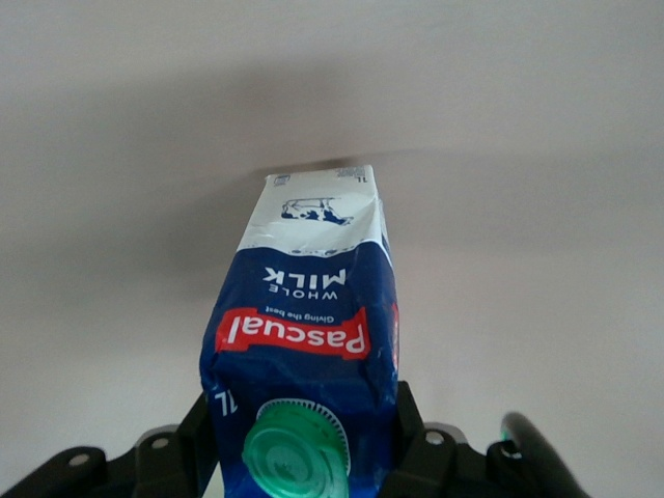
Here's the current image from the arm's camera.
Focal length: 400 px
### Estimate how far from the lens the milk near [307, 323] is.
13.1 cm

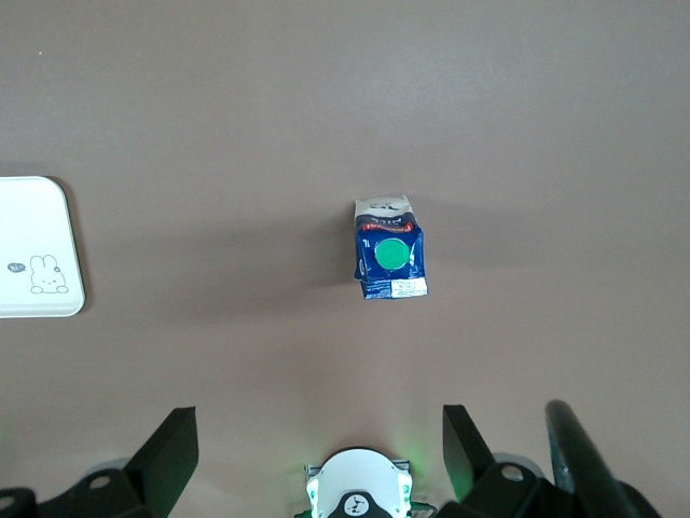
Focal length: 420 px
### Estimate how far from the lens the milk near [388, 259] is.
43.2 cm

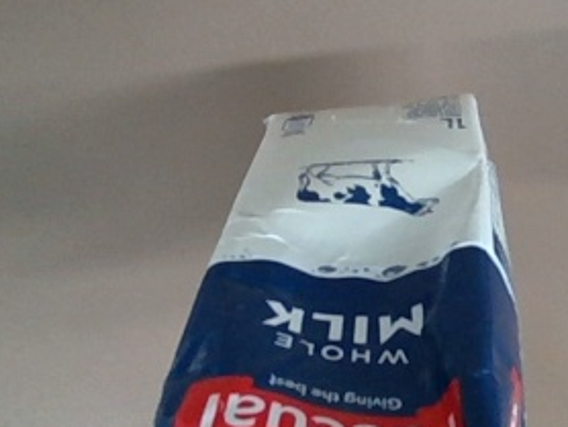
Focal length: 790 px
### Estimate how far from the lens the spot at pixel [50, 199] is.
45.8 cm

